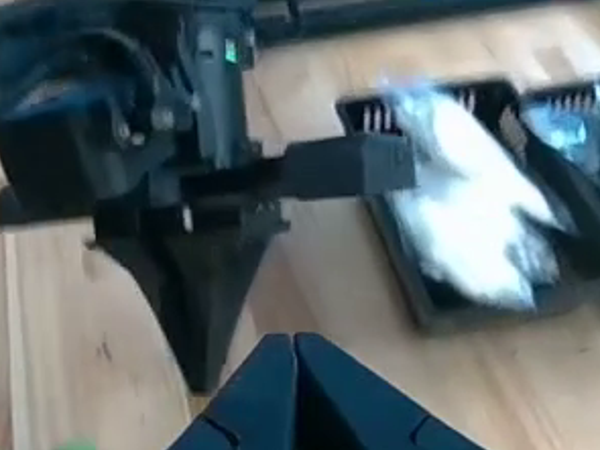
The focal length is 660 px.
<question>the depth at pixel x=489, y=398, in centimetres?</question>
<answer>roughly 34.3 cm</answer>
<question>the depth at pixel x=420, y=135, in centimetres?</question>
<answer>roughly 35.4 cm</answer>
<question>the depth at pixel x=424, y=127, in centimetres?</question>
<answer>roughly 35.3 cm</answer>
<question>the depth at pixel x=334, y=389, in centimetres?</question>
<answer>roughly 8.2 cm</answer>
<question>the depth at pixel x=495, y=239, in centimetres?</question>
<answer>roughly 33.5 cm</answer>
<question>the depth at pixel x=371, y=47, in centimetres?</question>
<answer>roughly 52.1 cm</answer>
